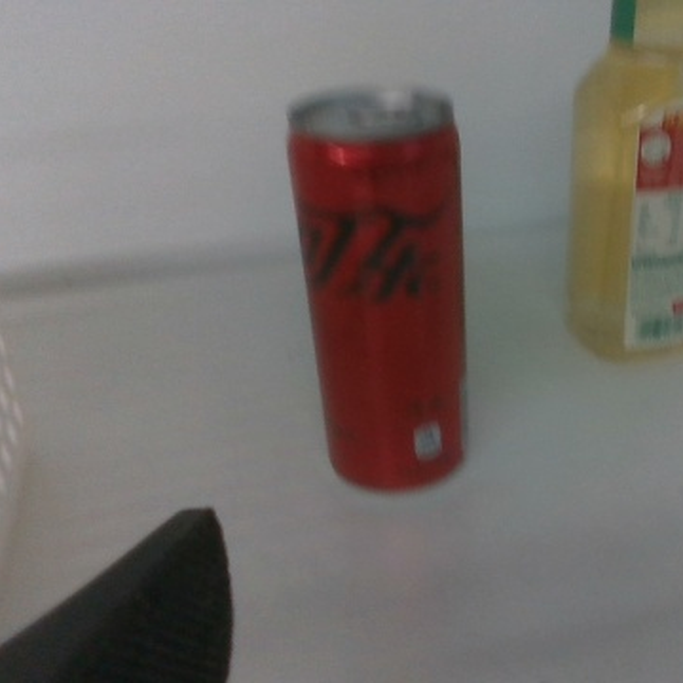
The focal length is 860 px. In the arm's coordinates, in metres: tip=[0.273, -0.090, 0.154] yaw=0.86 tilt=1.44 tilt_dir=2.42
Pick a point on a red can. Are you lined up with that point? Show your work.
Red can: at (376, 285)
Spot straight below the gripper: below the image
Gap right in the image ~ -0.032 m
Gap up in the image ~ 0.169 m
Image right, in the arm's axes = (cos(yaw), sin(yaw)) = (cos(0.86), sin(0.86)) = (0.652, 0.758)
Image up, in the arm's axes = (-sin(yaw), cos(yaw)) = (-0.758, 0.652)
Move = gap right * image right + gap up * image up = -0.032 * (0.652, 0.758) + 0.169 * (-0.758, 0.652) = (-0.149, 0.086) m
Target = tip + move = (0.273, -0.090) + (-0.149, 0.086) = (0.124, -0.004) m
Distance to move = sqrt((-0.149)**2 + 0.086**2) = 0.172 m
Lined up (within 0.02 m)? 0.172 >= 0.02, so no
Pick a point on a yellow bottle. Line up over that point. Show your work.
Yellow bottle: at (651, 190)
Spot straight below the gripper: below the image
Gap right in the image ~ 0.079 m
Gap up in the image ~ 0.270 m
Image right, in the arm's axes = (cos(yaw), sin(yaw)) = (cos(0.86), sin(0.86)) = (0.652, 0.758)
Image up, in the arm's axes = (-sin(yaw), cos(yaw)) = (-0.758, 0.652)
Move = gap right * image right + gap up * image up = 0.079 * (0.652, 0.758) + 0.270 * (-0.758, 0.652) = (-0.153, 0.236) m
Target = tip + move = (0.273, -0.090) + (-0.153, 0.236) = (0.120, 0.146) m
Distance to move = sqrt((-0.153)**2 + 0.236**2) = 0.281 m
Lined up already (within 0.02 m)? 0.281 >= 0.02, so no
